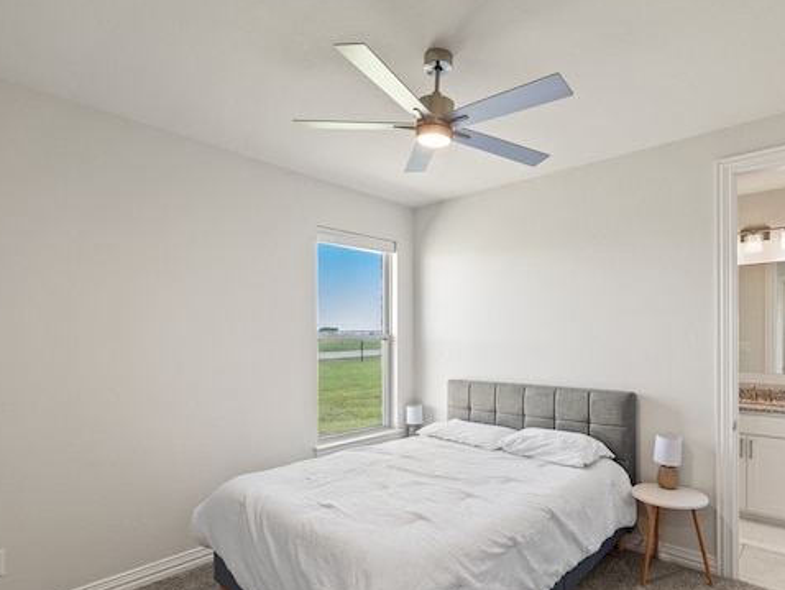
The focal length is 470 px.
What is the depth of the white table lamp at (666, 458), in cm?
282.2
